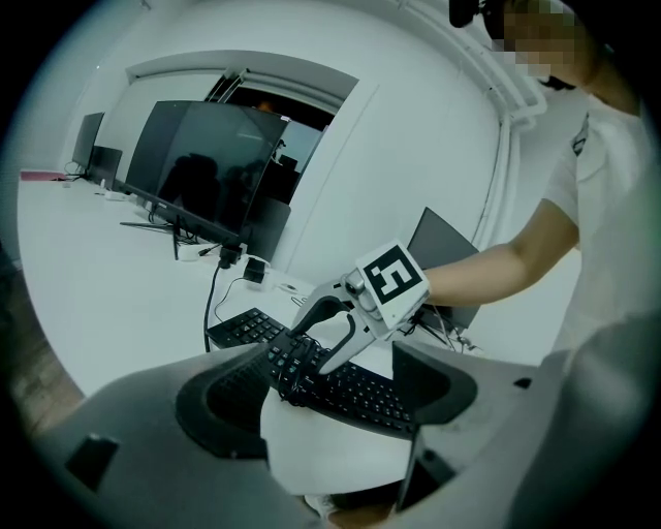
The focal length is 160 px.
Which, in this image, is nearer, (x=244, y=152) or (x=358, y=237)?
(x=244, y=152)

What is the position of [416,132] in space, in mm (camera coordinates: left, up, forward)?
(-453, 696, 615)

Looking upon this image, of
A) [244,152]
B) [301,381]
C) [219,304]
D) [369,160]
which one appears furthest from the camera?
[369,160]

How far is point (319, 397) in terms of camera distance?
173mm

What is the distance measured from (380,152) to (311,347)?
32.15 inches

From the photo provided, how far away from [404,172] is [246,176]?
0.699m

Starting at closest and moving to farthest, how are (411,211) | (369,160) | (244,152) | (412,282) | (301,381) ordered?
(412,282), (301,381), (244,152), (369,160), (411,211)

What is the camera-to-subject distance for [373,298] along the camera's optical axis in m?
0.184

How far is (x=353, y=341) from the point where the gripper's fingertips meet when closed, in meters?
0.094

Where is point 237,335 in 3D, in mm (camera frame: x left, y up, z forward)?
(148, -112, 211)

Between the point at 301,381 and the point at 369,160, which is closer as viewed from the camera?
the point at 301,381

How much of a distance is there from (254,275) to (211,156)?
1.200 ft

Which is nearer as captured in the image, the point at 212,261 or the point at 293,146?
the point at 212,261

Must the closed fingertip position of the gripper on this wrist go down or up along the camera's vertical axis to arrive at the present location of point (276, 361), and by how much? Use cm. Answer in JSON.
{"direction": "down", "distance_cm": 9.2}

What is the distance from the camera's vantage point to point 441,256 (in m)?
0.547

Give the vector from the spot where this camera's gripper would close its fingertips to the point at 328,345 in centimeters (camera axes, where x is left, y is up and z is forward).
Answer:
(1.3, -13.4, 22.2)

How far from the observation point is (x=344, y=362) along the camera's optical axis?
0.615 ft

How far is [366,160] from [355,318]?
2.315ft

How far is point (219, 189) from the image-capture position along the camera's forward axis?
35.2cm

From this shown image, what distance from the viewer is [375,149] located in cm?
61.7

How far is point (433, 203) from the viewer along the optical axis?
72.2cm

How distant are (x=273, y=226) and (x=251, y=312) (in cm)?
36.6

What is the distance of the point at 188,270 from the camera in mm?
323

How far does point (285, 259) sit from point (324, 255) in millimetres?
177

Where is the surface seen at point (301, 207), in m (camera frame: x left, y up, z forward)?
(0.126, 0.240, 0.627)

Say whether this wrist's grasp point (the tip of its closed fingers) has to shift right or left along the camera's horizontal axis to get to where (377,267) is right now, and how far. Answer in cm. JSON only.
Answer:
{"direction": "right", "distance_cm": 4.7}

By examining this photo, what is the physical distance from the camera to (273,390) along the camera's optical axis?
175 millimetres
